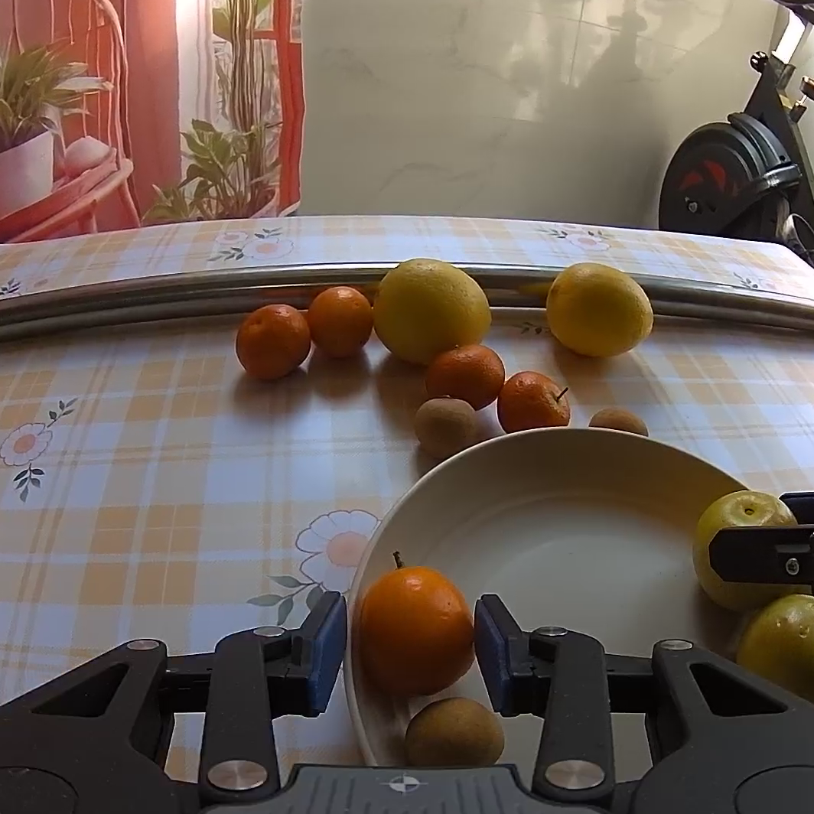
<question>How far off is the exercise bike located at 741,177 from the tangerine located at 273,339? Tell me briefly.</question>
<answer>Around 120.7 cm.</answer>
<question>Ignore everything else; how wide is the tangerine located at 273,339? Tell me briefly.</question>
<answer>About 3.8 cm.</answer>
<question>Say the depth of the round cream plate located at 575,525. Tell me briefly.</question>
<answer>Roughly 23.1 cm.</answer>
